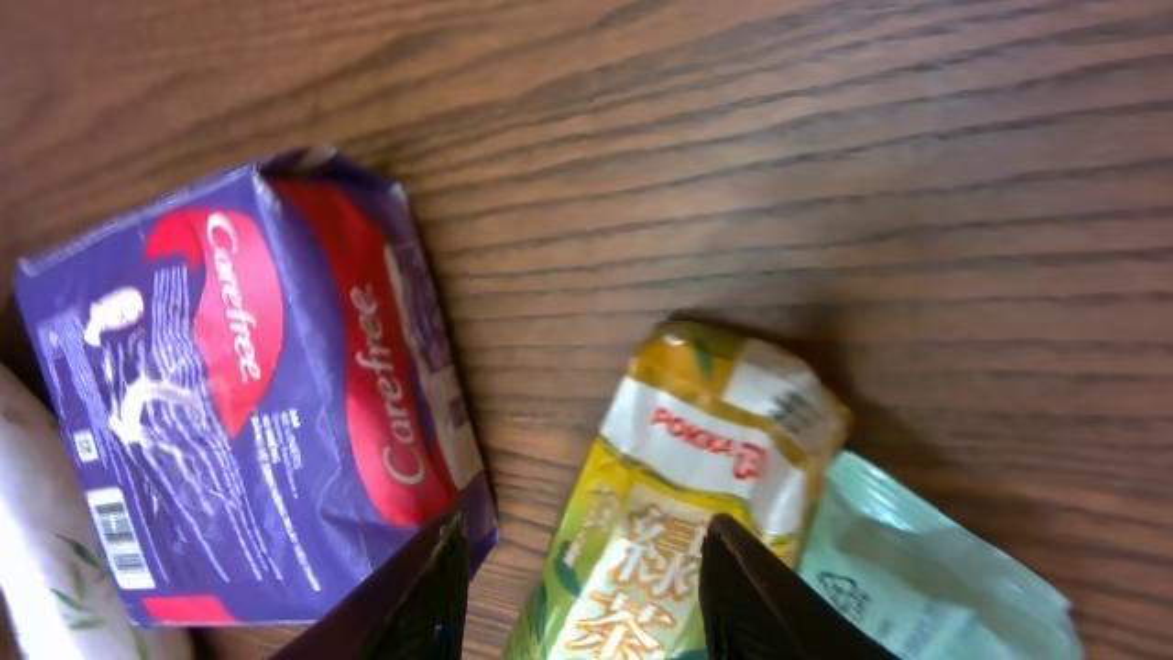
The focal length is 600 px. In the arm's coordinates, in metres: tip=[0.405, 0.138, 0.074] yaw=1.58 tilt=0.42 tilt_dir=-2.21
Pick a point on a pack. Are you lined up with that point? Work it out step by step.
Pack: pixel (734, 431)
Going straight down, the gripper lands at: (635, 464)
Error right in the image ≈ 0.020 m
Error up in the image ≈ 0.009 m
Image right, in the arm's axes = (cos(yaw), sin(yaw)) = (cos(1.58), sin(1.58)) = (-0.009, 1.000)
Image up, in the arm's axes = (-sin(yaw), cos(yaw)) = (-1.000, -0.009)
Move = error right × image right + error up × image up = 0.020 × (-0.009, 1.000) + 0.009 × (-1.000, -0.009) = (-0.009, 0.020) m
New position = tip + move = (0.405, 0.138) + (-0.009, 0.020) = (0.396, 0.158) m
Distance to move = √((-0.009)² + 0.020²) = 0.022 m
Lined up (within 0.02 m)? 0.022 ≥ 0.02, so no
